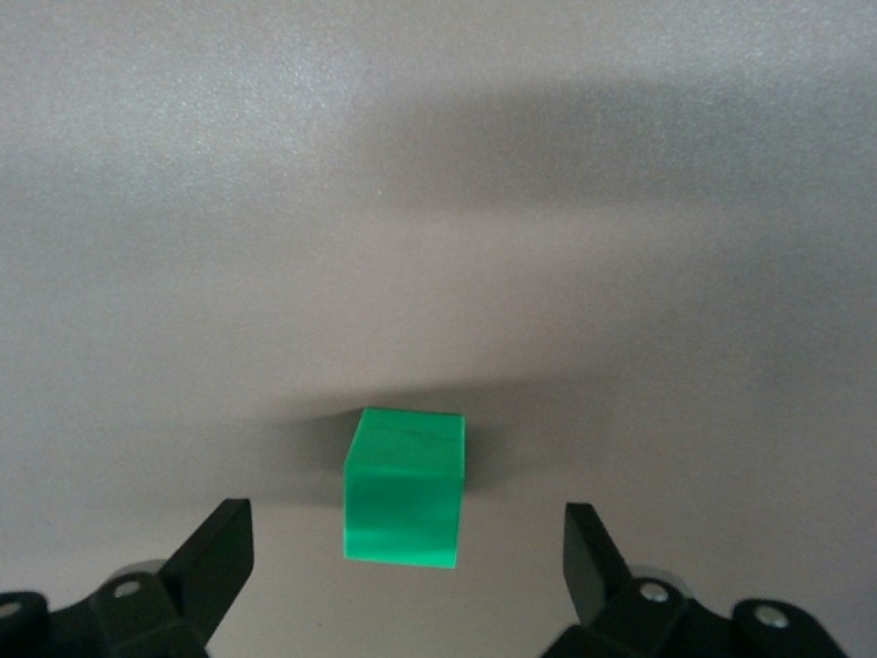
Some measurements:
In this picture, how far from the camera is the green cube seen at 404,485?
A) 14.6cm
B) 9.7cm
C) 6.4cm
D) 4.3cm
A

need width of the green cube seen at 404,485
A) 3.2cm
B) 1.6cm
A

Before I go further, how long is the green cube seen at 404,485?
A) 4.6cm
B) 7.4cm
A

